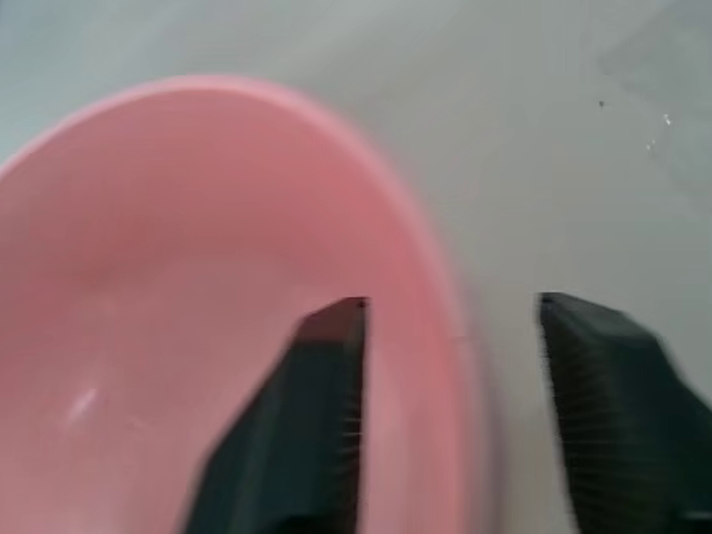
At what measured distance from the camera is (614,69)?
0.142 m

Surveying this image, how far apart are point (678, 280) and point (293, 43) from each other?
0.424 ft

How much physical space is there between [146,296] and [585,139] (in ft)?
0.363

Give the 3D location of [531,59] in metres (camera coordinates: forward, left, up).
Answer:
(0.152, -0.042, 0.050)

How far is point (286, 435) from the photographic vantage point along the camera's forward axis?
6.6 centimetres

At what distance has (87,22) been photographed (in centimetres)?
25.9

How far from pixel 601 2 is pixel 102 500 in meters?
0.168

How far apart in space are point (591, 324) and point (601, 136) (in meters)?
0.072

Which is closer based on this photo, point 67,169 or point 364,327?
point 364,327

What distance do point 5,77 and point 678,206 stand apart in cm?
26.9

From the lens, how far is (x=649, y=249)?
0.413ft

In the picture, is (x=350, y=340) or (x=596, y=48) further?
(x=596, y=48)

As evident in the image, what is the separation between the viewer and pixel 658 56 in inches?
5.43

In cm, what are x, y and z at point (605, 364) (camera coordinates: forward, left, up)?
(7.2, -2.8, -1.1)

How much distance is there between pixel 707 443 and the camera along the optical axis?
63 millimetres

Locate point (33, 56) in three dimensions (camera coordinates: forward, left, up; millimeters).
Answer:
(271, 133, 87)

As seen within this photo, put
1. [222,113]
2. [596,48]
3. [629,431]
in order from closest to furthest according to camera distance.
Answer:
[629,431] → [222,113] → [596,48]

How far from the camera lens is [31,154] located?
0.141 metres

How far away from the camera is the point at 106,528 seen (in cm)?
15.5

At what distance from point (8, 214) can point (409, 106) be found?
0.096 m

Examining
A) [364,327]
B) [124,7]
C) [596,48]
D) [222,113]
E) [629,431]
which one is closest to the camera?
[629,431]

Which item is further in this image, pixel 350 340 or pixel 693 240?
pixel 693 240

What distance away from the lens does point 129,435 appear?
0.523 feet
